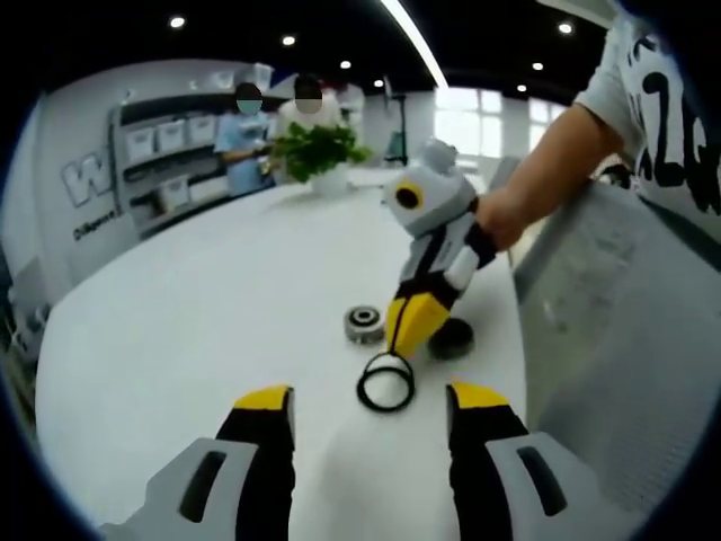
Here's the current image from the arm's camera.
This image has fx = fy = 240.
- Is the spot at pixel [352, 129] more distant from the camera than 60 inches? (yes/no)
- no
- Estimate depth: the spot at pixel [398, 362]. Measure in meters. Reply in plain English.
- From the lens, the spot at pixel [398, 362] is about 0.206 meters away.
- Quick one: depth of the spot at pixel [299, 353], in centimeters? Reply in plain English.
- The camera sees the spot at pixel [299, 353] at a depth of 21.8 centimeters.
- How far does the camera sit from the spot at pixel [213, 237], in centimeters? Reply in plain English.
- The spot at pixel [213, 237] is at a depth of 57.1 centimeters.
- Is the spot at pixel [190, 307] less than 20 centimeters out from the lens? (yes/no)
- no
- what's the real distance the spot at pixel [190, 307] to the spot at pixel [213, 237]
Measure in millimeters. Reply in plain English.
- A straight line from the spot at pixel [190, 307] to the spot at pixel [213, 237] would be 368 millimeters long.
